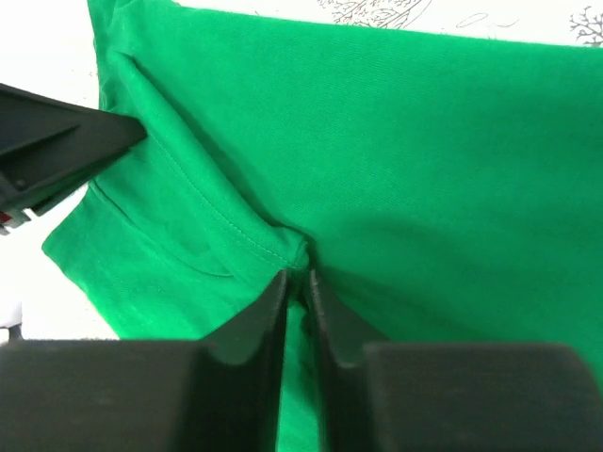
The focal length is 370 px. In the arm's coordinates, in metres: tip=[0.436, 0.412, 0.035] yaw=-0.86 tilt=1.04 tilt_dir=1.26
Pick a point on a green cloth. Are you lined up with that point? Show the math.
Green cloth: pixel (421, 165)
Spot straight below the gripper: (313, 274)
Offset right in the image: about 0.047 m
Offset up in the image: about 0.043 m
Image right, in the arm's axes = (cos(yaw), sin(yaw)) = (cos(-0.86), sin(-0.86)) = (0.652, -0.758)
Image up, in the arm's axes = (-sin(yaw), cos(yaw)) = (0.758, 0.652)
Move = offset right * image right + offset up * image up = 0.047 * (0.652, -0.758) + 0.043 * (0.758, 0.652) = (0.063, -0.008) m
Goal = tip + move = (0.436, 0.412) + (0.063, -0.008) = (0.499, 0.404) m
Length of the move = sqrt(0.063^2 + (-0.008)^2) = 0.064 m
Lined up (within 0.02 m)? 0.064 >= 0.02, so no
